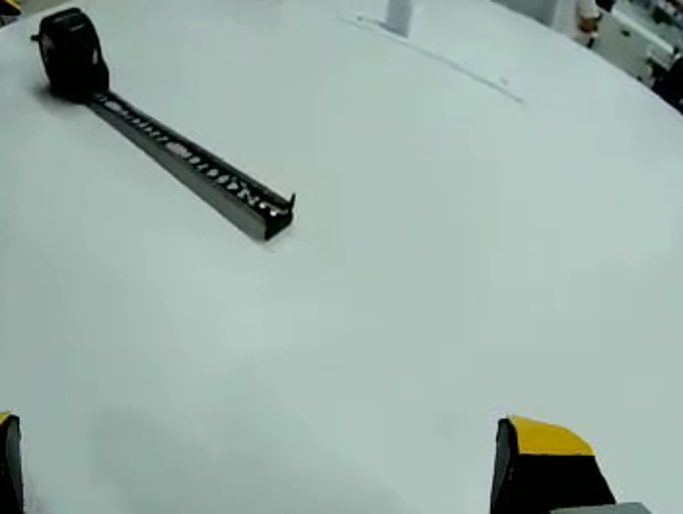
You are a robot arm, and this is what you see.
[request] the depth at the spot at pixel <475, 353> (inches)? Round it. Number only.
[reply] 9
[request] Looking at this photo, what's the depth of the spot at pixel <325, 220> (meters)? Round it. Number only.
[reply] 0.26
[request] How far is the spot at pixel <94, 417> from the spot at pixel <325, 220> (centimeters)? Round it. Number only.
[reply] 18
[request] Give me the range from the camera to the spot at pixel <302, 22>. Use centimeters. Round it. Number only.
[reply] 47
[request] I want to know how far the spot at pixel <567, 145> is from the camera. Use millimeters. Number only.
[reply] 390
